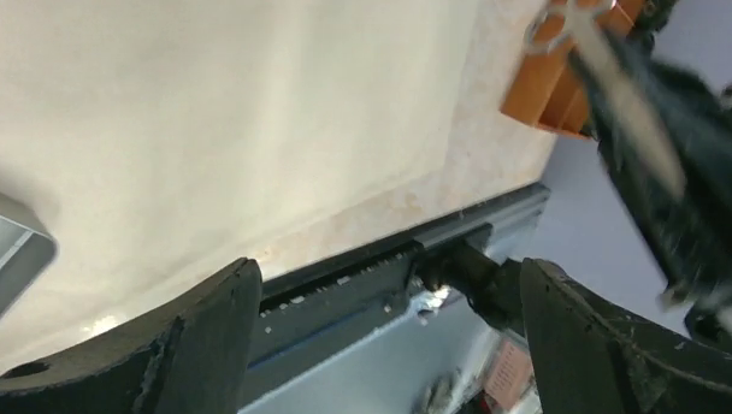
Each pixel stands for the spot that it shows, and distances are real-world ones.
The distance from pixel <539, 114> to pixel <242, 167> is 15 inches.
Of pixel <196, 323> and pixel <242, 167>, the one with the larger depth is pixel <242, 167>.
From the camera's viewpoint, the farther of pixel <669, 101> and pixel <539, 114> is pixel <539, 114>.
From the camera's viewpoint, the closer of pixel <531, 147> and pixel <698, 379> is pixel <698, 379>.
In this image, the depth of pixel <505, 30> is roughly 22 inches.
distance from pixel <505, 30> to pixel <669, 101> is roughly 15 inches
